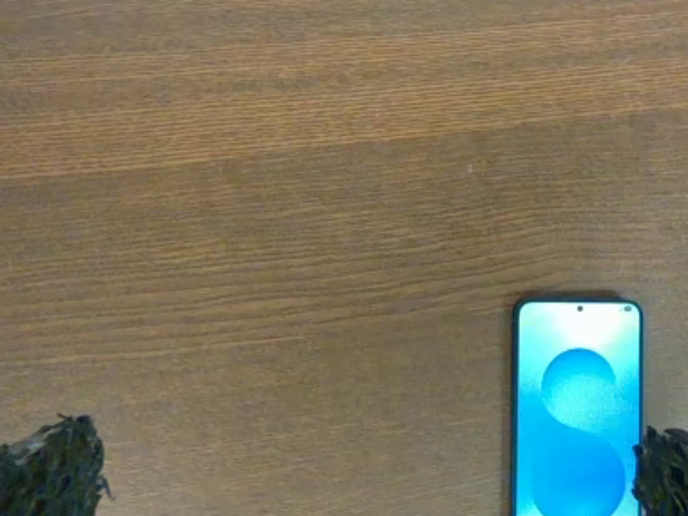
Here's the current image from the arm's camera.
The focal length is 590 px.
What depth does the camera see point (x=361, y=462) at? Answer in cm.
33.6
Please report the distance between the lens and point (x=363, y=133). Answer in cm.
34.1
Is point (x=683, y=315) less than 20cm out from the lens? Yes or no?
No
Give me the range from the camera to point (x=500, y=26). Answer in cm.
34.5
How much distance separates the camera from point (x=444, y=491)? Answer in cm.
33.6
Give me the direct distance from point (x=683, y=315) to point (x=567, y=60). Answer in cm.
17.0
